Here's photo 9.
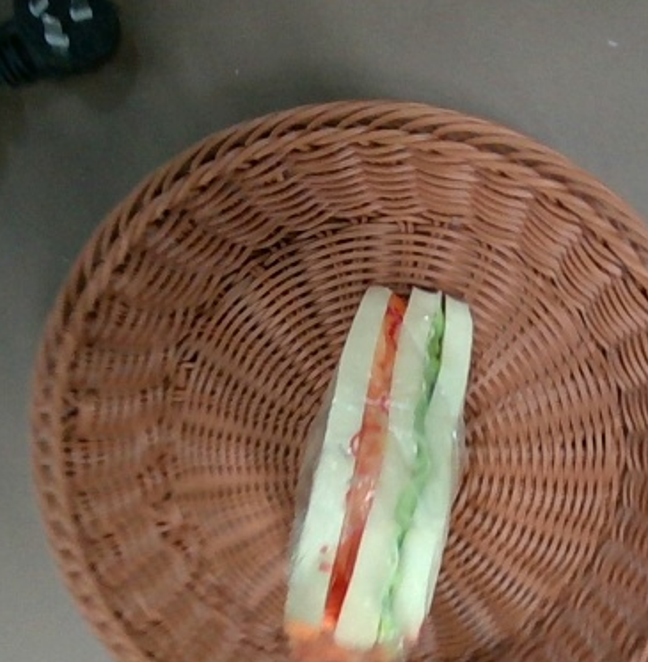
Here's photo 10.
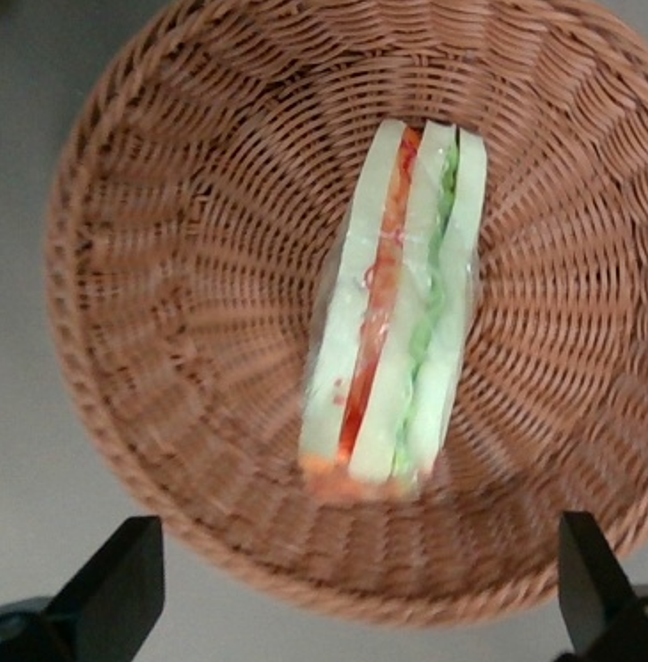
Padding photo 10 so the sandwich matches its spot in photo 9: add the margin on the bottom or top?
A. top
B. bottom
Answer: A
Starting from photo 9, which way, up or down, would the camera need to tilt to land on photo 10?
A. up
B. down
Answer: B
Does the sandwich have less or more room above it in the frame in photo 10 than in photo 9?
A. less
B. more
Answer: A
